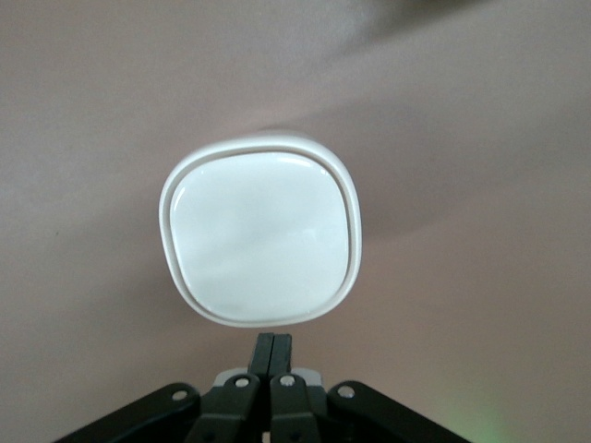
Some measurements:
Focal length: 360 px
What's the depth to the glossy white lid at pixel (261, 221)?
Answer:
It's about 23.0 cm away.
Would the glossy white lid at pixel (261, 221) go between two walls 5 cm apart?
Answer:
no
